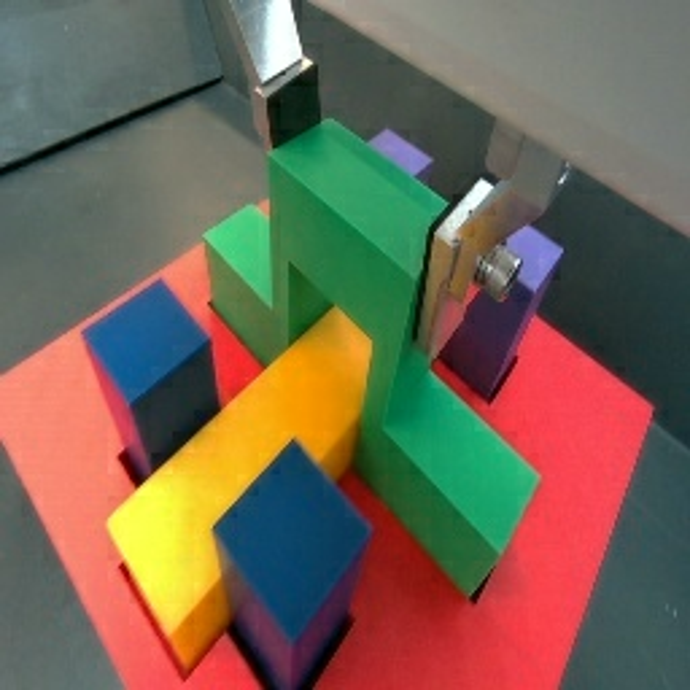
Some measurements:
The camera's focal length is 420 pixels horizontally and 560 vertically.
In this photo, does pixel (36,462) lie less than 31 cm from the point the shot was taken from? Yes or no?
yes

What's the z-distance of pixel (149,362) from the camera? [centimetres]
13.2

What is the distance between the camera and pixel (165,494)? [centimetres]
13.9

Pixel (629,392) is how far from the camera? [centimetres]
21.9

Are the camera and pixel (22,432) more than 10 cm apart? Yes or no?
yes

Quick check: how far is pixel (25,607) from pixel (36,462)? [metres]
0.062

